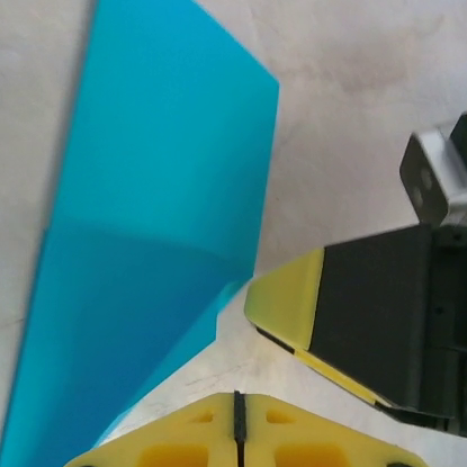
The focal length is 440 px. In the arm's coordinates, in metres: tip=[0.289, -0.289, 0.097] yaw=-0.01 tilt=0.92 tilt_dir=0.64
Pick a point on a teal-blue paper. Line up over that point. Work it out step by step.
Teal-blue paper: at (151, 241)
Spot straight below the gripper: (70, 366)
Error right in the picture ≈ 0.031 m
Error up in the picture ≈ 0.042 m
Picture right, in the arm's axes = (cos(yaw), sin(yaw)) = (cos(-0.01), sin(-0.01)) = (1.000, -0.010)
Picture up, in the arm's axes = (-sin(yaw), cos(yaw)) = (0.010, 1.000)
Move = error right × picture right + error up × picture up = 0.031 × (1.000, -0.010) + 0.042 × (0.010, 1.000) = (0.031, 0.042) m
New position = tip + move = (0.289, -0.289) + (0.031, 0.042) = (0.320, -0.247) m
Distance to move = √(0.031² + 0.042²) = 0.052 m
Already lined up (within 0.02 m)? 0.052 ≥ 0.02, so no
